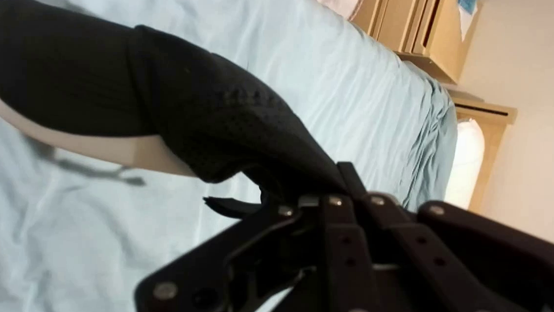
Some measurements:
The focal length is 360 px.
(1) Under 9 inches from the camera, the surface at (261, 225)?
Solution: Yes
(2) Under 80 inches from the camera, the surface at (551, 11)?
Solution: Yes
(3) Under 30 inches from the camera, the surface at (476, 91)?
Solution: No
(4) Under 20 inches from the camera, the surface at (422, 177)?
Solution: No
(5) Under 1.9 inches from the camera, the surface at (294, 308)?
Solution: No
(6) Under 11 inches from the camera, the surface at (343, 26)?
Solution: No
